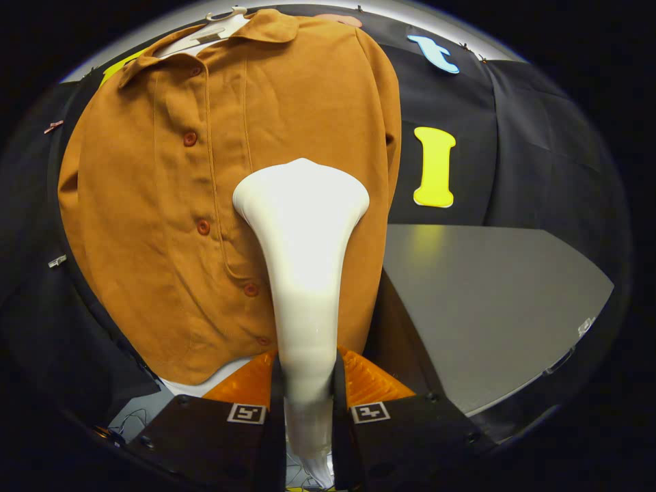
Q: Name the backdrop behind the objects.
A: Black fabric
Q: is the camera less than 70 mm away from the point at (x=302, y=232)
(Y/N)
A: N
Q: Compared with the hanging shirt at (x=154, y=225), is the square black-and-white marker at (x=247, y=413) closer to the camera? (Y/N)
A: Y
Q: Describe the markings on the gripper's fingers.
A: Square black-and-white markers
Q: How far is the grey worktop at (x=482, y=307) from me, looking through this camera in millimetres? Leave out the unit.
A: 147
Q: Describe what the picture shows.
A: A gripper with orange fingers holds a smooth white object with a wide, flared head in front of a brown button-up shirt on a hanger, with a grey flat surface to the right.
Q: what is distance of the spot at (x=174, y=208) to the camera
Answer in millimetres. Leave out the unit.
A: 169
